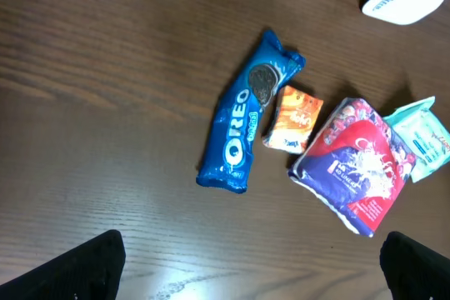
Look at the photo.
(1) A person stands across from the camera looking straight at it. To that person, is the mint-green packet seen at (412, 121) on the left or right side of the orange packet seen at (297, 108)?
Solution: left
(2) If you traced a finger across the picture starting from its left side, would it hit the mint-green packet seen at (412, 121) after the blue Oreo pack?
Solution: yes
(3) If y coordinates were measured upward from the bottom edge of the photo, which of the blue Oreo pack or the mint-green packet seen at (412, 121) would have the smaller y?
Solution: the mint-green packet
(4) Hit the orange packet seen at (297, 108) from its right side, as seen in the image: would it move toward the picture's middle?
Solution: yes
